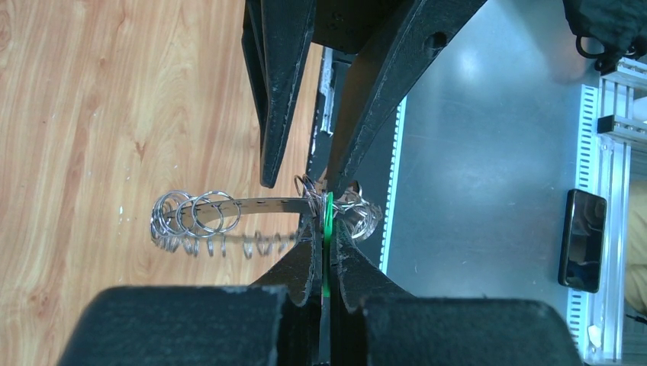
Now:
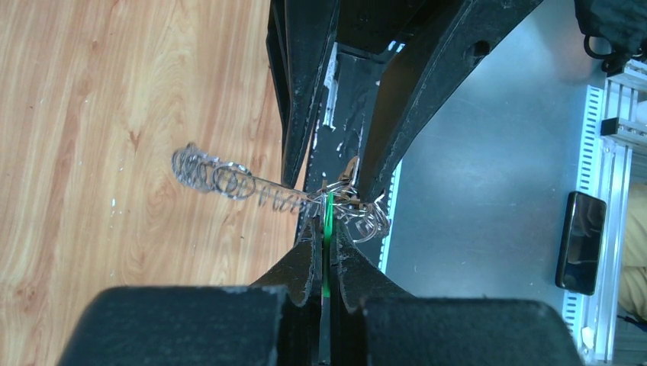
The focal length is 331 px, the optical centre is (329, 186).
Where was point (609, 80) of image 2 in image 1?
[604, 79]
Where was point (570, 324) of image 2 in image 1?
[575, 323]
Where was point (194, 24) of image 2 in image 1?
[195, 38]
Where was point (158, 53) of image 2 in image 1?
[161, 67]
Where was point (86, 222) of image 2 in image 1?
[95, 229]
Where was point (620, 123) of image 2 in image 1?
[616, 121]
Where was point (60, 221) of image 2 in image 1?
[71, 229]
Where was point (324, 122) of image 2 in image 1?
[322, 128]
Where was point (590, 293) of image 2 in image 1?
[595, 290]
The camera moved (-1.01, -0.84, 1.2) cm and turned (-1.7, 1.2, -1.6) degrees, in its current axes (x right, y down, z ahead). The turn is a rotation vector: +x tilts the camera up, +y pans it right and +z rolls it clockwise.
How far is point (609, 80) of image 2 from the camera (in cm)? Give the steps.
Match in image 1: (604, 79)
Lens distortion: small
Without the rotation = (604, 79) rotated by (1.7, -1.2, 1.6) degrees = (598, 78)
Shift in x = 598 − 609 = -11 px
Pixels from centre = 598 − 329 = 269 px
Depth = (focal length × move right − pixels from centre × move ahead) ÷ shift = (331 × (-1.01) − 269 × 1.2) ÷ (-11) = (-334.31 − 322.8) ÷ (-11) = -657.11 ÷ (-11) = 59.7 cm
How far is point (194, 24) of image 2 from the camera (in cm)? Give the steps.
Match in image 1: (195, 38)
Lens distortion: small
Without the rotation = (195, 38) rotated by (1.7, -1.2, 1.6) degrees = (189, 21)
Shift in x = 189 − 194 = -5 px, too small to triangulate
Depth ≈ 39.3 cm
